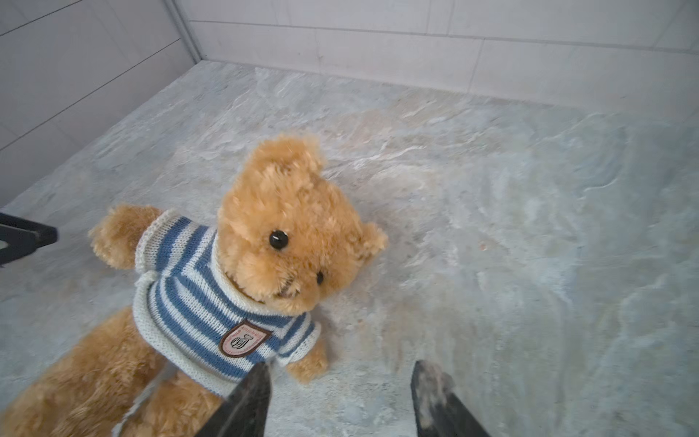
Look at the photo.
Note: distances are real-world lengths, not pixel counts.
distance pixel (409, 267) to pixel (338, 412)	157 millimetres.
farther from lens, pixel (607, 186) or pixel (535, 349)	Pixel (607, 186).
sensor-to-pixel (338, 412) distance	226 millimetres.
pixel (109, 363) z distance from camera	200 millimetres.
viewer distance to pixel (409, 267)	290 millimetres.
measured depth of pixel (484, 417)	211 millimetres.
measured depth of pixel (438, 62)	463 millimetres.
